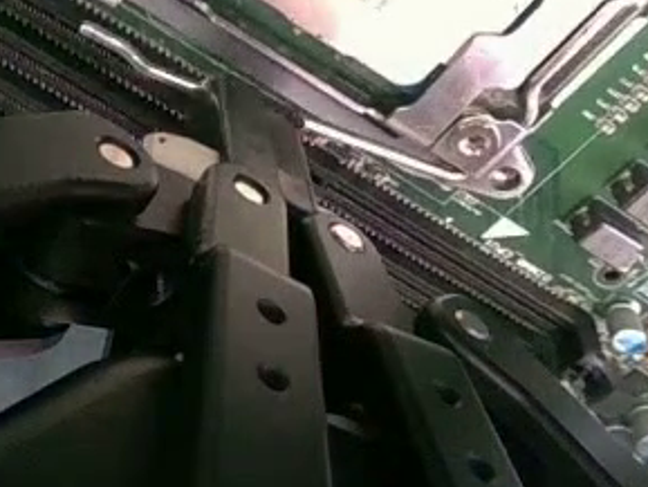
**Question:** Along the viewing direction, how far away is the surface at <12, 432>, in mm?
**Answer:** 73 millimetres

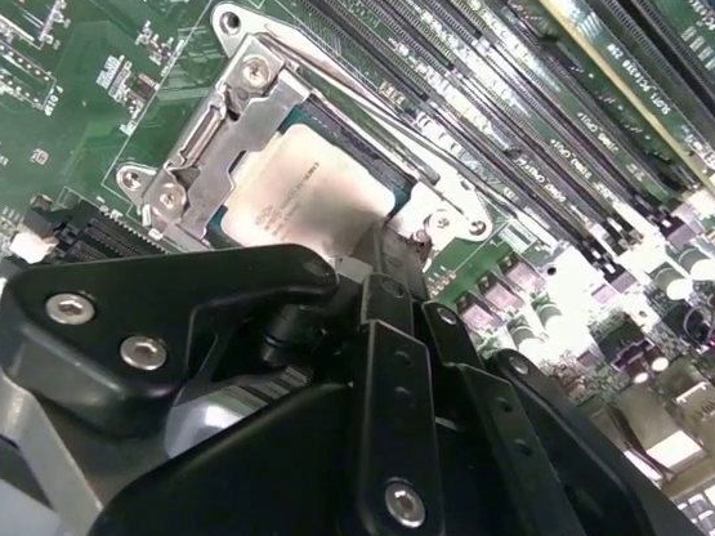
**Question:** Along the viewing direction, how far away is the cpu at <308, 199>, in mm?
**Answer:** 154 millimetres

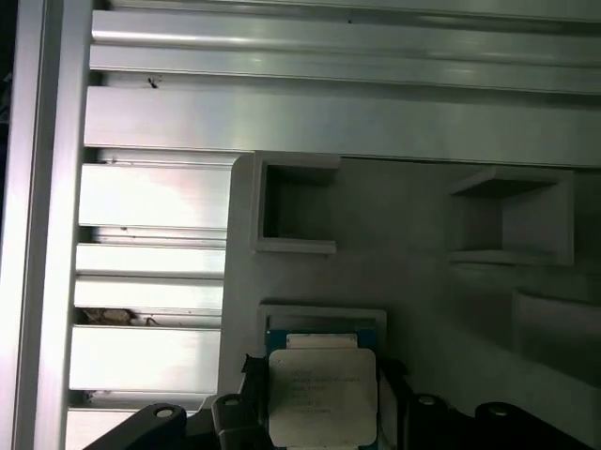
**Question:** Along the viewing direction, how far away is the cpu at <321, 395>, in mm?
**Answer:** 144 millimetres

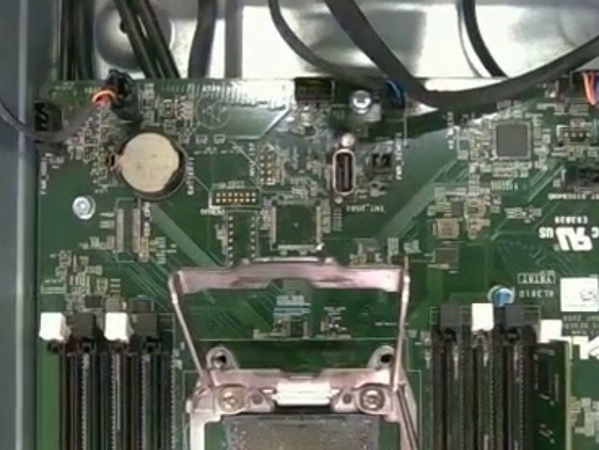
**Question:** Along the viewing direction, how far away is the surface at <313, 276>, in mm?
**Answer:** 220 millimetres

